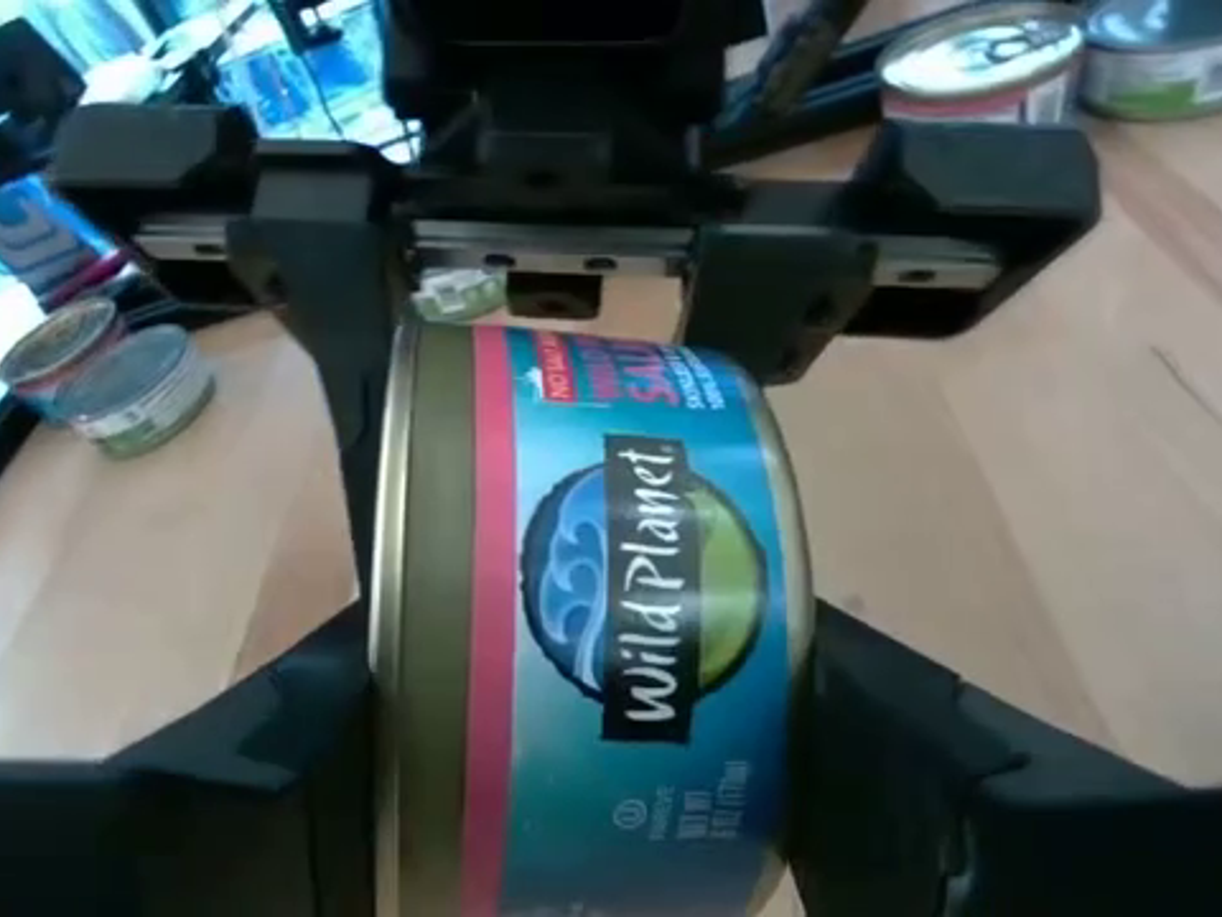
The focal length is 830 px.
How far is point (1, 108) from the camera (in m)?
1.52
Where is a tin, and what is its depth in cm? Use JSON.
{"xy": [136, 396], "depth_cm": 45.1}
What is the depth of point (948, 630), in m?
0.23
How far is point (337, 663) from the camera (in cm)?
7.8
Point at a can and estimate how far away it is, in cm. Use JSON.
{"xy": [594, 584], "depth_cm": 8.1}
